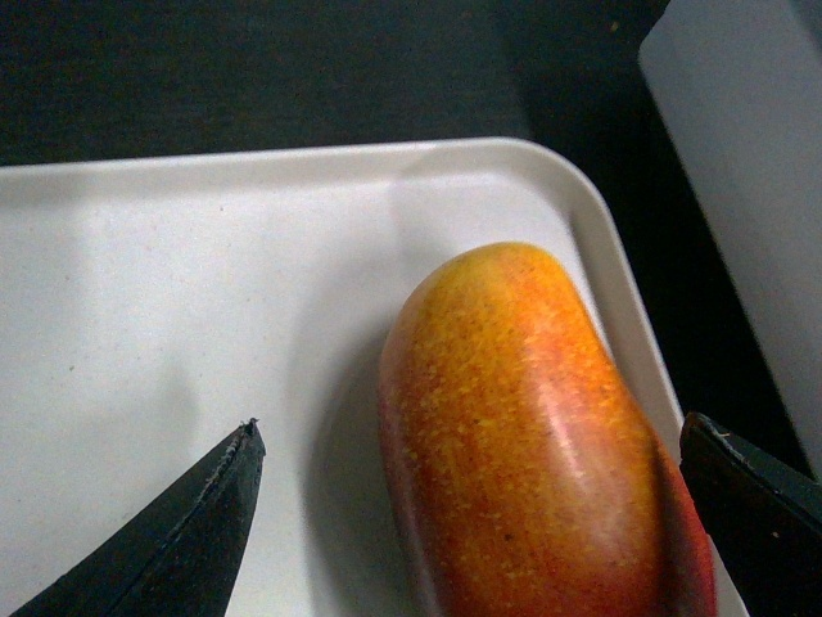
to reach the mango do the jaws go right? Yes.
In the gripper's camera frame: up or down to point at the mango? up
